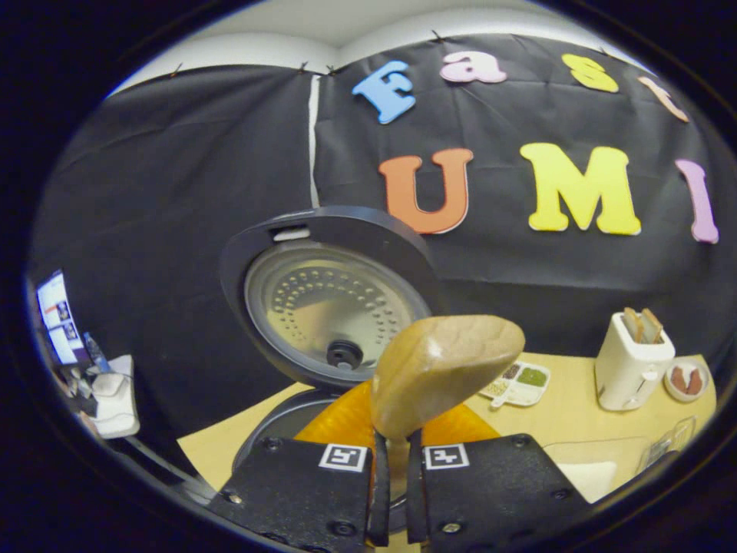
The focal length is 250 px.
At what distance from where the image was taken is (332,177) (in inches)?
33.18

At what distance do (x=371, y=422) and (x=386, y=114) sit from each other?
3.171 ft

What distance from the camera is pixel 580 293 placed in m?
0.50

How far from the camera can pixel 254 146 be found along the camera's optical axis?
2.108 feet

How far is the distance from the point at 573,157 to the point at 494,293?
0.55 meters

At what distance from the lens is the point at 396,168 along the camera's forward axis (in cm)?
74.3

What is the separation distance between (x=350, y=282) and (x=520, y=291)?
606 mm

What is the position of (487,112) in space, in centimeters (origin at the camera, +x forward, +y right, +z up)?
(53.8, 35.5, 59.2)

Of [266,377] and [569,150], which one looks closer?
[569,150]

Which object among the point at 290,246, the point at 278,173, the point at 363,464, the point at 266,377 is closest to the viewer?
the point at 363,464

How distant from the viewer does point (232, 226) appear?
72.2 centimetres

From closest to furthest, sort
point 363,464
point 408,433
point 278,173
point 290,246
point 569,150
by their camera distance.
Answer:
1. point 363,464
2. point 408,433
3. point 290,246
4. point 569,150
5. point 278,173

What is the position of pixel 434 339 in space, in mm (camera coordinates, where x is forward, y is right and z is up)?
(69, 19, -21)

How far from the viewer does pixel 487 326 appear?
0.07 m

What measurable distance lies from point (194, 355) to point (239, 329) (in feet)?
1.11

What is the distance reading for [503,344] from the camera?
0.204 feet

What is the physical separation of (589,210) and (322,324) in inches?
29.06

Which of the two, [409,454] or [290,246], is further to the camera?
[290,246]

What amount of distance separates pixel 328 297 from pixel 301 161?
0.79 meters

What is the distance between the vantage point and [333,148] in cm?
81.7

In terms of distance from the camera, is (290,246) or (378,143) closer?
(290,246)

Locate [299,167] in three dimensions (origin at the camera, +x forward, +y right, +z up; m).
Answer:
(0.788, -0.260, 0.447)

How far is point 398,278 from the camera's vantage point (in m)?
0.19
